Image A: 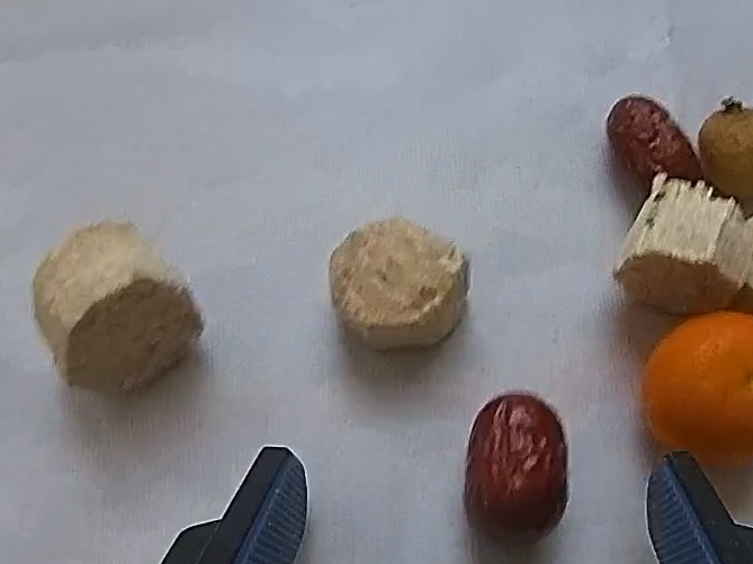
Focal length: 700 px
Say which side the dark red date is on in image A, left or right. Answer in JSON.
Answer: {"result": "right"}
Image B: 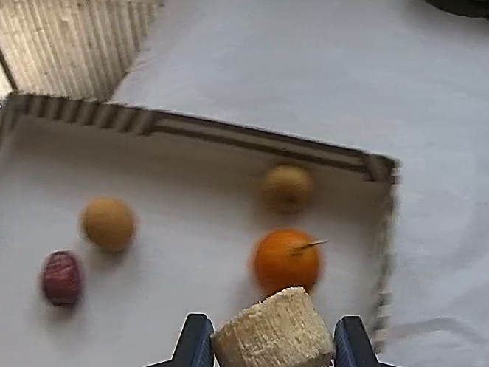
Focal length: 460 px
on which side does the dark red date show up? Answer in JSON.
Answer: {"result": "left"}
